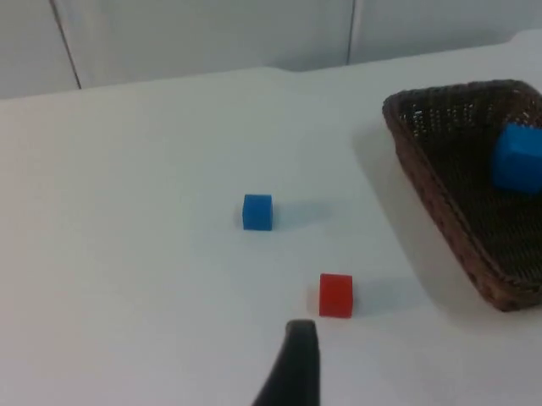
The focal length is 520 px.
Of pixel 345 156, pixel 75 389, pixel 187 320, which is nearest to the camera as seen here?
pixel 75 389

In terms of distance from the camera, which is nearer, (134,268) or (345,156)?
(134,268)

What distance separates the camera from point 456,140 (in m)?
0.640

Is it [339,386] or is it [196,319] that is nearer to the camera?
[339,386]

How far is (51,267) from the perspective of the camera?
51.5cm

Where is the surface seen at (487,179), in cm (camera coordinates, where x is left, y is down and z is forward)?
(-24.0, -3.7, 58.9)

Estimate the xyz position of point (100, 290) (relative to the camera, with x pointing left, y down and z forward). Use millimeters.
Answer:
(165, 74, 496)

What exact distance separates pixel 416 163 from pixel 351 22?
1.110 feet

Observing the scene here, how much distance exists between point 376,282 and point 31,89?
0.543m

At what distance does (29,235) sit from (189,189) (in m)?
0.173

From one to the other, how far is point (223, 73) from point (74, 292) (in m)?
0.414

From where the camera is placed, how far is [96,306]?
1.584 ft

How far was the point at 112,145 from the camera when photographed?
2.137 feet

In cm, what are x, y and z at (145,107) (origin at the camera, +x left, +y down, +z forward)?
(17.6, -14.3, 71.2)

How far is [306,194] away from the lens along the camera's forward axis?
59.0cm

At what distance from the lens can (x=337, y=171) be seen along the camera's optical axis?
2.030 ft

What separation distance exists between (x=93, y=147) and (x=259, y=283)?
0.298m

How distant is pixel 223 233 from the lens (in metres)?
0.548

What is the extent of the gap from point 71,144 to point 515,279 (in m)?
0.523

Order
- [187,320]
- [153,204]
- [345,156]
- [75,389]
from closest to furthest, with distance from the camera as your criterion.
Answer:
[75,389], [187,320], [153,204], [345,156]

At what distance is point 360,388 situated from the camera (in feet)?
1.400

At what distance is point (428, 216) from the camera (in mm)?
564

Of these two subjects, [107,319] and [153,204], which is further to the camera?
[153,204]
